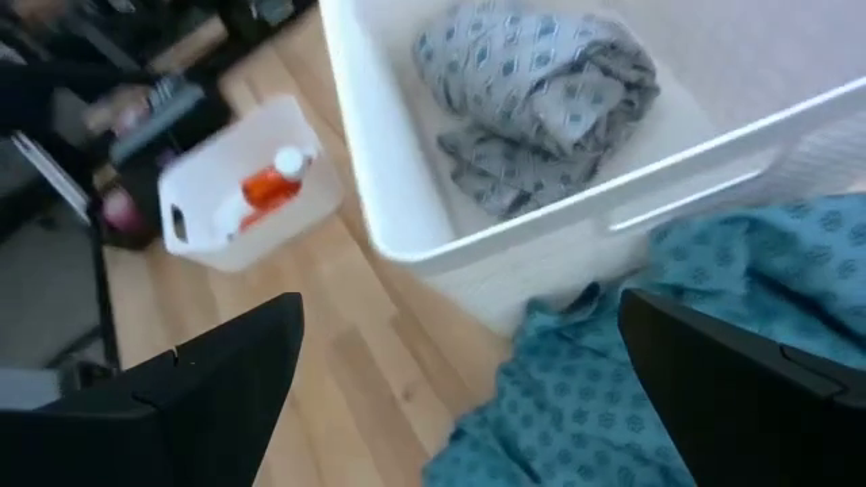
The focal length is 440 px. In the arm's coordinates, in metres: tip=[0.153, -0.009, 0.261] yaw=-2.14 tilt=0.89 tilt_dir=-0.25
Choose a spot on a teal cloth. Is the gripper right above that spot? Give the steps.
Teal cloth: pixel (596, 382)
Where the gripper would land: (563, 409)
Error right in the image ≈ 0.021 m
Error up in the image ≈ 0.015 m
Image right, in the arm's axes = (cos(yaw), sin(yaw)) = (cos(-2.14), sin(-2.14)) = (-0.539, -0.842)
Image up, in the arm's axes = (-sin(yaw), cos(yaw)) = (0.842, -0.539)
Move = error right * image right + error up * image up = 0.021 * (-0.539, -0.842) + 0.015 * (0.842, -0.539) = (0.001, -0.026) m
New position = tip + move = (0.153, -0.009) + (0.001, -0.026) = (0.154, -0.035) m
Distance to move = sqrt(0.001^2 + (-0.026)^2) = 0.026 m
Lined up (within 0.02 m)? 0.026 >= 0.02, so no
